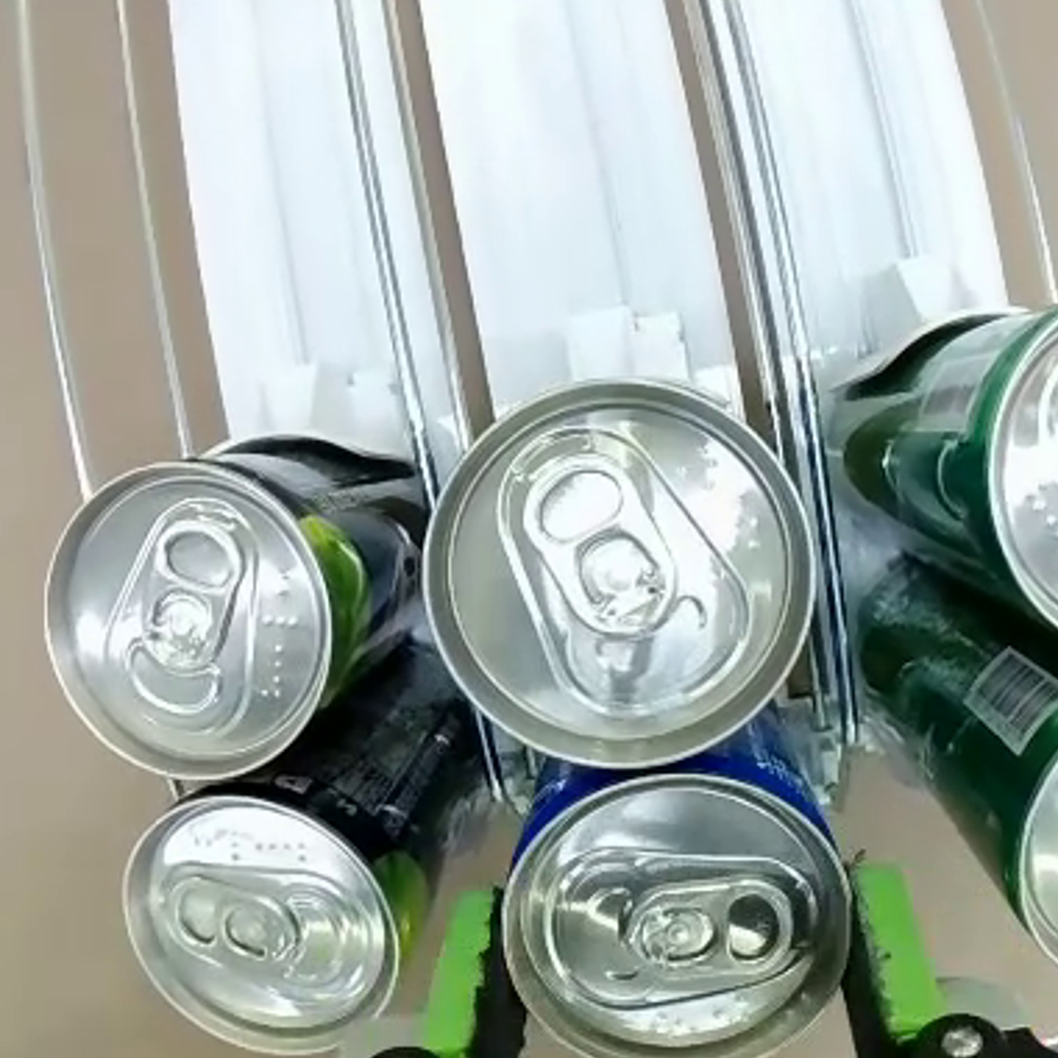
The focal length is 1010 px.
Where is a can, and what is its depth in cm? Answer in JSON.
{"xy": [616, 563], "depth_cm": 12.9}
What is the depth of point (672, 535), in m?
0.13
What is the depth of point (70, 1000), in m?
0.32
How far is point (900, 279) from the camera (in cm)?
21.7
